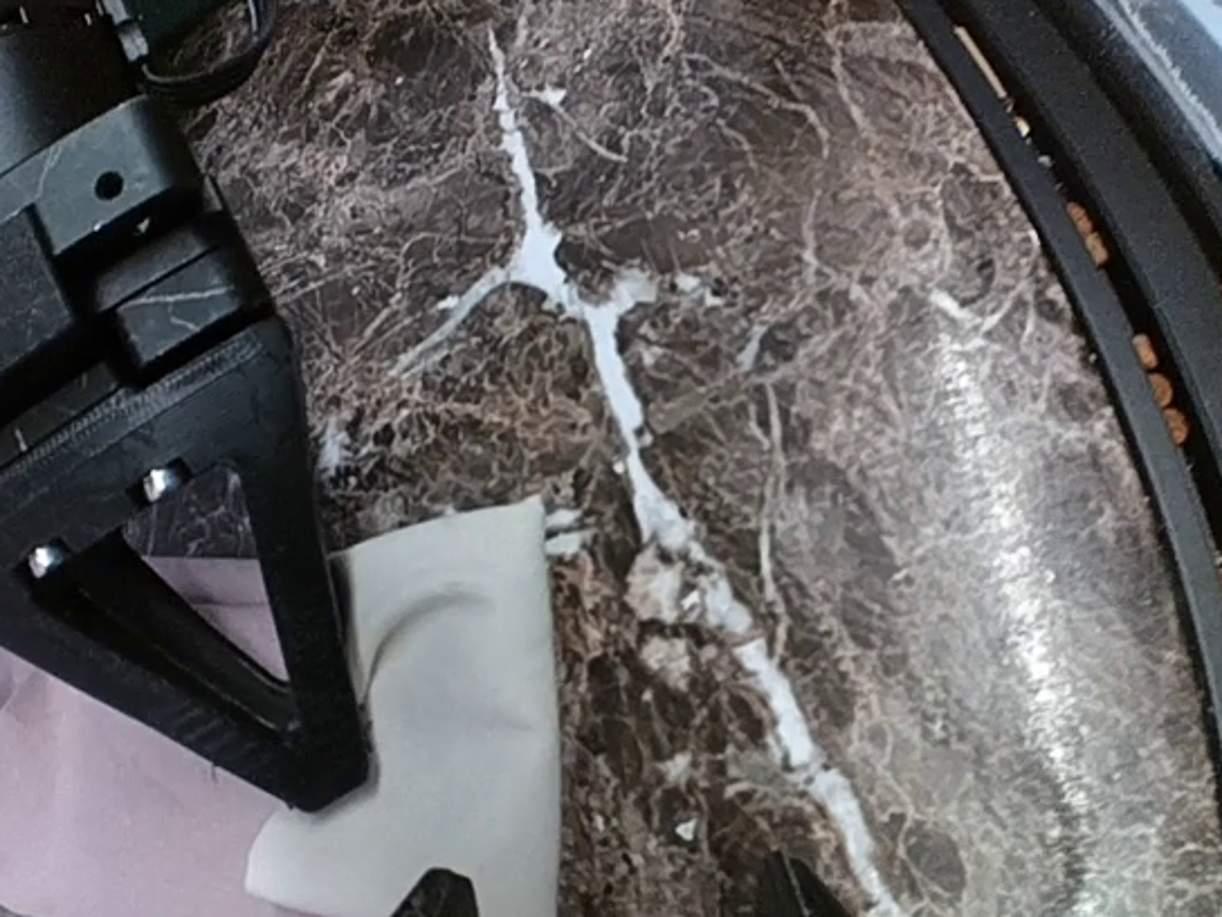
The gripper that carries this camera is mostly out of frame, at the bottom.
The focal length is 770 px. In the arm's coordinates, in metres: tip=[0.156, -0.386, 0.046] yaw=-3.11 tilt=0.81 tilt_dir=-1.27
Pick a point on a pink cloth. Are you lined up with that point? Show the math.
Pink cloth: at (70, 819)
Going straight down, the gripper lands at: (672, 864)
Gap right in the picture: about -0.147 m
Gap up in the picture: about -0.005 m, after correcting for the viewing angle (in raw pixels, the point is above the landing spot)
Picture right, in the arm's axes = (cos(yaw), sin(yaw)) = (cos(-3.11), sin(-3.11)) = (-1.000, -0.032)
Picture up, in the arm's axes = (-sin(yaw), cos(yaw)) = (0.032, -1.000)
Move = gap right * picture right + gap up * picture up = -0.147 * (-1.000, -0.032) + (-0.005) * (0.032, -1.000) = (0.147, 0.010) m
Target = tip + move = (0.156, -0.386) + (0.147, 0.010) = (0.303, -0.376) m
Distance to move = sqrt(0.147^2 + 0.010^2) = 0.147 m
Lined up (within 0.02 m)? 0.147 >= 0.02, so no
